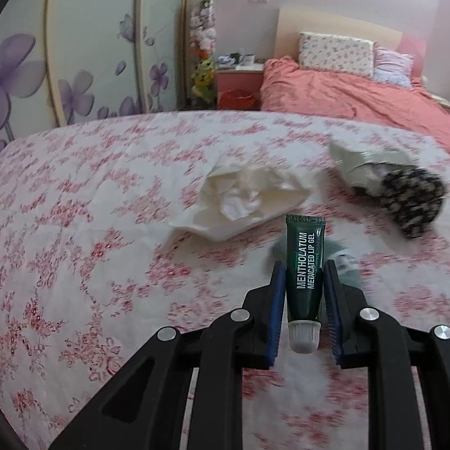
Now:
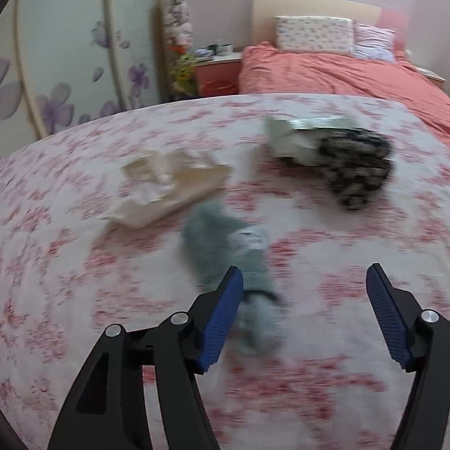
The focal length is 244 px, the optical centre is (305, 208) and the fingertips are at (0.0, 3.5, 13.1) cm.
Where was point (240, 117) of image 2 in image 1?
[296, 137]
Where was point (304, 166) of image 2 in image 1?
[371, 196]
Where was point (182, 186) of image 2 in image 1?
[264, 204]
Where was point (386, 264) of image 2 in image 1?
[439, 284]
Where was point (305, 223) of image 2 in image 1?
[375, 247]
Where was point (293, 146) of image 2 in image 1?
[364, 178]
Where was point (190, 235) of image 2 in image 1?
[279, 253]
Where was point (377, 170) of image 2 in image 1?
[435, 206]
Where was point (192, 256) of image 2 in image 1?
[282, 273]
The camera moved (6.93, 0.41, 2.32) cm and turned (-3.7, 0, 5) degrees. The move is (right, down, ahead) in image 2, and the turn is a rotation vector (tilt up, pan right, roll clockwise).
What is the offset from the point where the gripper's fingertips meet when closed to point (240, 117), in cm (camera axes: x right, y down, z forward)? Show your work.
In image 1: (296, 137)
Lens distortion: too large to triangulate
Estimated depth ≈ 32.0 cm
Right of the camera ≈ -9.3 cm
Down from the camera ≈ -13.0 cm
From the fingertips = (right, down, depth) - fingertips = (-9.3, -13.0, 32.0) - (0.0, 3.5, 13.1) = (-9.3, -16.5, 18.9) cm
If I closed now, would that point be between the fingertips? no
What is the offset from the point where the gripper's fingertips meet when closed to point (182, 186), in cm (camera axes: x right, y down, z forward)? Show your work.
In image 1: (264, 204)
Lens distortion: too large to triangulate
Estimated depth ≈ 18.6 cm
Right of the camera ≈ -10.3 cm
Down from the camera ≈ -1.9 cm
From the fingertips = (right, down, depth) - fingertips = (-10.3, -1.9, 18.6) - (0.0, 3.5, 13.1) = (-10.3, -5.4, 5.5) cm
If I closed now, would that point be between the fingertips? no
